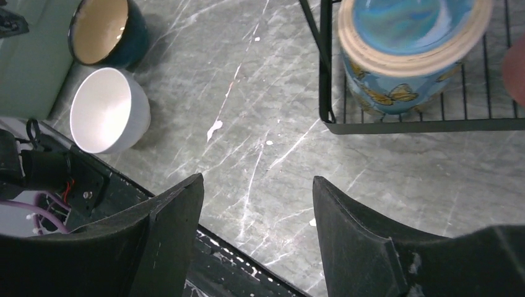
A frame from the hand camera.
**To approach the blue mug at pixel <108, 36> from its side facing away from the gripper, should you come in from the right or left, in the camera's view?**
Left.

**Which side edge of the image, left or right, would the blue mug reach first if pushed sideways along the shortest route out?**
Left.

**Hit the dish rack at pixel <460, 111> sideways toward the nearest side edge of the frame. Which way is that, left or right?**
Right.

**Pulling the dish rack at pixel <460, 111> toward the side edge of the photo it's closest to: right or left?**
Right.

